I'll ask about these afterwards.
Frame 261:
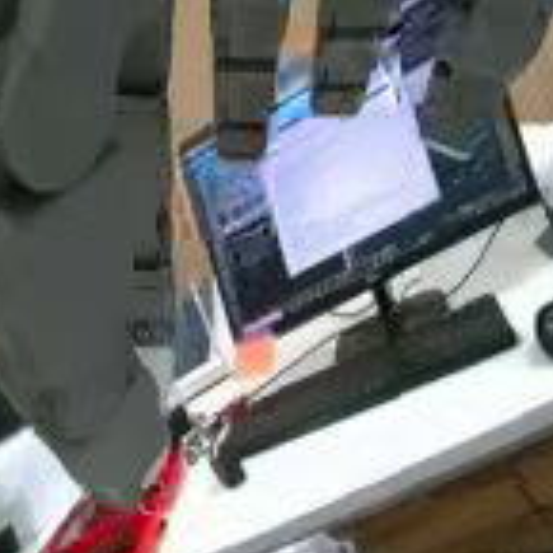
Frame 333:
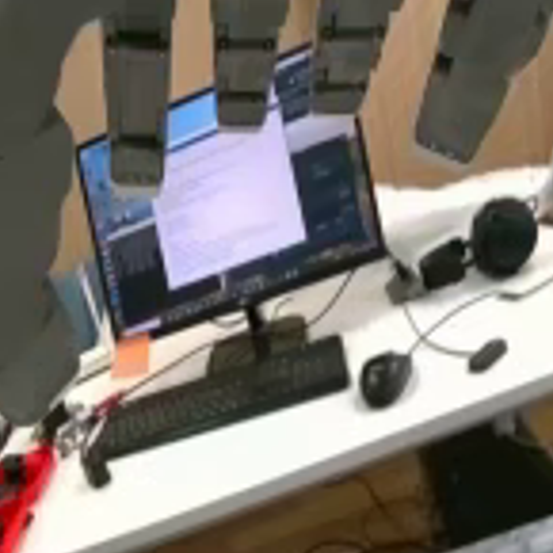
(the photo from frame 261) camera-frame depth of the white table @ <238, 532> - 0.60 m.
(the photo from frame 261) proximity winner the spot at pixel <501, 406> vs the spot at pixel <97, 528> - The spot at pixel <501, 406>.
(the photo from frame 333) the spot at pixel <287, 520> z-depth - 1.90 m.
